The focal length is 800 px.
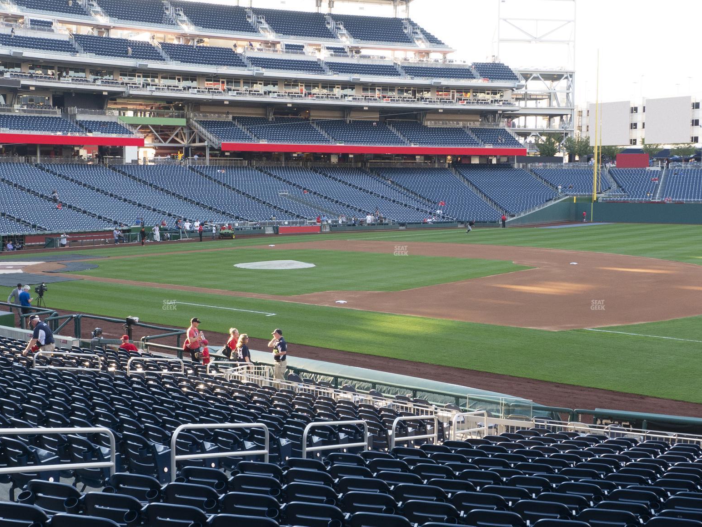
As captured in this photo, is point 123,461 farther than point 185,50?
No

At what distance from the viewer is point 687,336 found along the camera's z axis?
2502 cm

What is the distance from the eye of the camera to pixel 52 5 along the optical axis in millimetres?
72173

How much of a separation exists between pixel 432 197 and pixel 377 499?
2855 inches

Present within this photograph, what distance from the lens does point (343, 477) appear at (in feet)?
23.6

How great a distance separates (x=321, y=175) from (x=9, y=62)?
1196 inches

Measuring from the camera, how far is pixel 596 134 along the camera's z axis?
7486 centimetres

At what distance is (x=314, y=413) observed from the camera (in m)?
12.9

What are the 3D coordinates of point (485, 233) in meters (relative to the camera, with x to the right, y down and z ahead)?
(10.67, -2.41, 65.23)

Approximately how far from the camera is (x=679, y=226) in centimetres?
7092

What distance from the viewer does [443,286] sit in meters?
35.2

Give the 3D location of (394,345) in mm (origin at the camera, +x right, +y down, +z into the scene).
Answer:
(1269, 2399, 23790)

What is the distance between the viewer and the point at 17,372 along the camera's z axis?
44.1 ft

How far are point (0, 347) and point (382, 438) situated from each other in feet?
31.8

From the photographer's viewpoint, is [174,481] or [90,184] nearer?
[174,481]

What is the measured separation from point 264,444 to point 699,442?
8038 mm

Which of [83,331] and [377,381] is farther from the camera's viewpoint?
[83,331]

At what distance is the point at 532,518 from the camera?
21.6 ft

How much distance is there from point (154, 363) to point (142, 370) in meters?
0.63

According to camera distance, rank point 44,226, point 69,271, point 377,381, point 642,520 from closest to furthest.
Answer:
point 642,520 → point 377,381 → point 69,271 → point 44,226

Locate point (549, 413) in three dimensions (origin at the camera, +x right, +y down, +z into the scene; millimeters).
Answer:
(3731, 2851, 15620)

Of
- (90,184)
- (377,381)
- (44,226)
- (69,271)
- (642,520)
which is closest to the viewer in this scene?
(642,520)

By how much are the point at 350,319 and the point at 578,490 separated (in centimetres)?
2001
